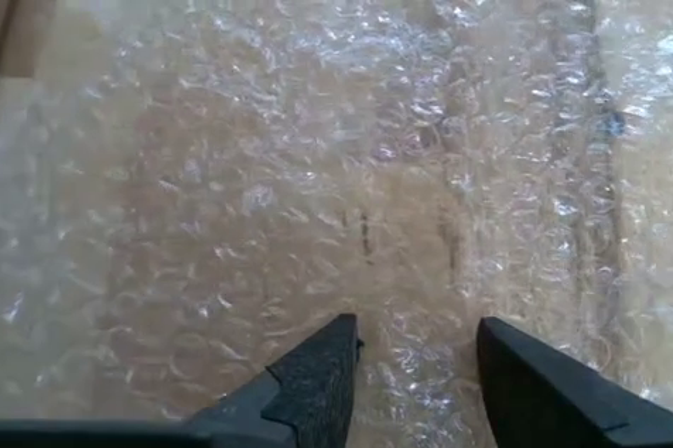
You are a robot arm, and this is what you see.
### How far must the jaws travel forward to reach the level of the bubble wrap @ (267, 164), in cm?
2.3

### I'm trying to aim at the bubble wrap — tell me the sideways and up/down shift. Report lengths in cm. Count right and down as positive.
-3.9, -3.8

